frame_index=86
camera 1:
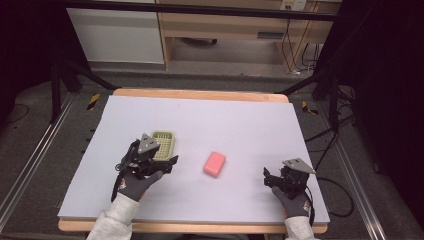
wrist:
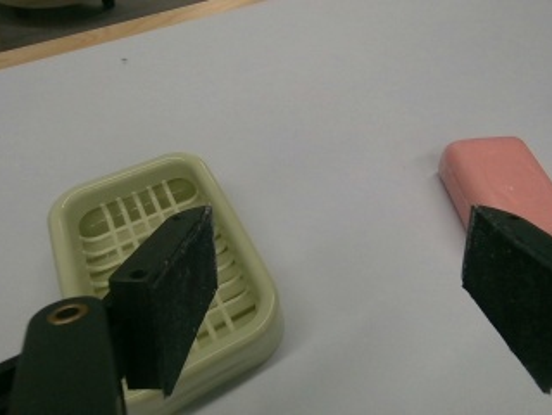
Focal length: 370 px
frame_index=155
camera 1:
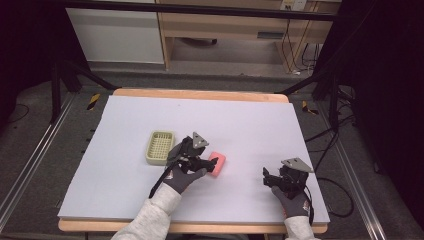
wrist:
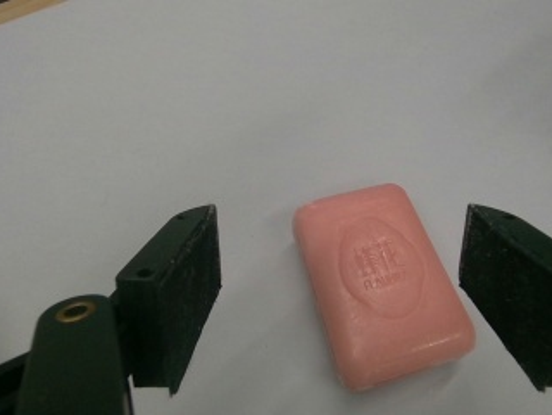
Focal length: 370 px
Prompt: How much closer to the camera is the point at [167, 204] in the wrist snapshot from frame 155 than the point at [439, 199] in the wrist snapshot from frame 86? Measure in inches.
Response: 1.5

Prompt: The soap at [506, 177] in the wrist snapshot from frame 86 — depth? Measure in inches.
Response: 8.1

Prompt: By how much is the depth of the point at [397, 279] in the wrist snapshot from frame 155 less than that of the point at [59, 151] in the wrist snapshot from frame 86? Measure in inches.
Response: 5.1

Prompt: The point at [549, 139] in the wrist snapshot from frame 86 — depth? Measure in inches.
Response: 10.3

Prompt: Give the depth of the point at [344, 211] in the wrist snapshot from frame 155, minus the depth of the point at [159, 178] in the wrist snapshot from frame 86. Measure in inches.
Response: -2.5

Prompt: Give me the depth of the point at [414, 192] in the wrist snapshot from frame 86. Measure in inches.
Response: 9.3

